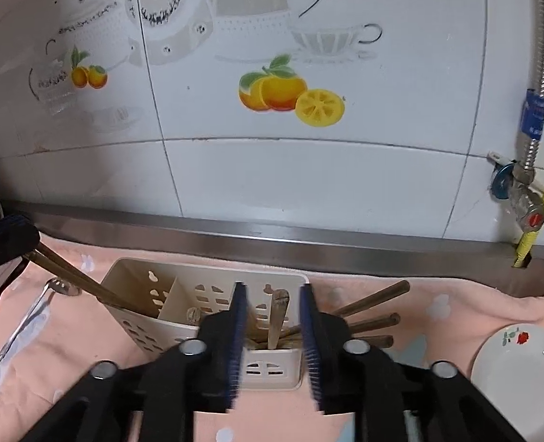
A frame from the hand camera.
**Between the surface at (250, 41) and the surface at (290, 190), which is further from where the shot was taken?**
I'd go with the surface at (290, 190).

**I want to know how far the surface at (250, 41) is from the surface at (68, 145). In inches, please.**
My estimate is 12.0 in.

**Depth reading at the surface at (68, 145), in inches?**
It's about 13.6 in away.

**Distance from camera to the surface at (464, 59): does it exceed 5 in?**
Yes.

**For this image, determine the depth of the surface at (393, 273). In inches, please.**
It's roughly 12.8 in from the lens.

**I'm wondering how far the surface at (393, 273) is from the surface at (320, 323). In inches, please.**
It comes to 10.7 in.

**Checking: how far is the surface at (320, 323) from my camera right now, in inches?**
3.5 in.

